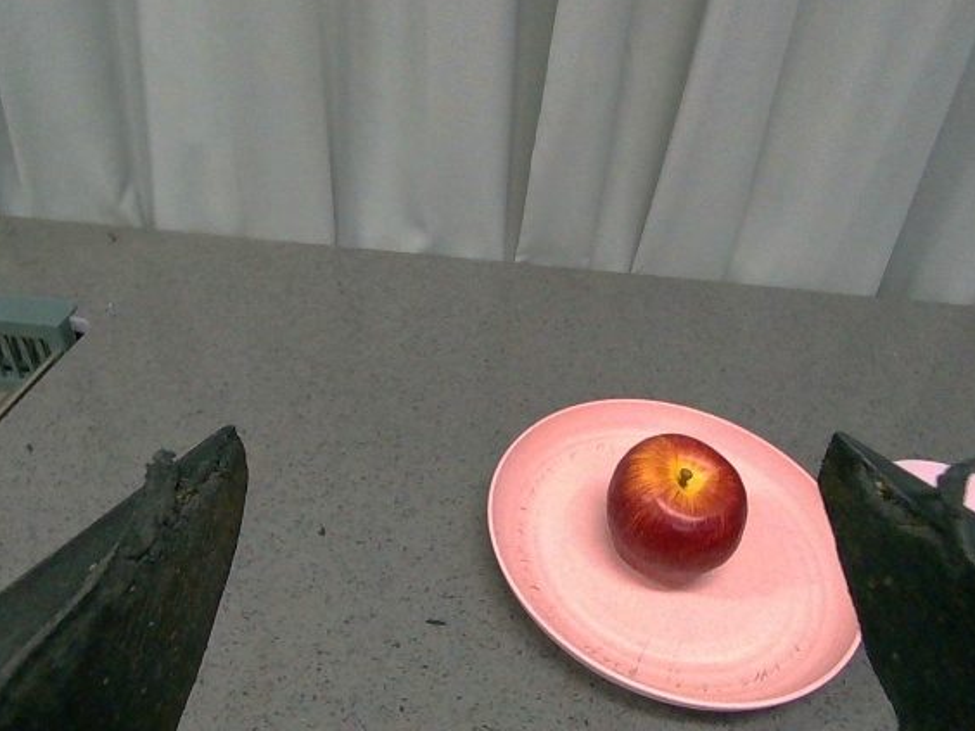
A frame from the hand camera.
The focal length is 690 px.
Determine the left-right offset of the apple from the fingertips. Tell me briefly.
=> Approximately 110 mm to the right.
In this image, is the plate near (x=763, y=631) less than 180 mm from the tips of the fingers?
=> Nope.
Along the tool's pointing axis, how far past the tip is the apple? Answer in a sentence.
=> I'd say 203 mm.
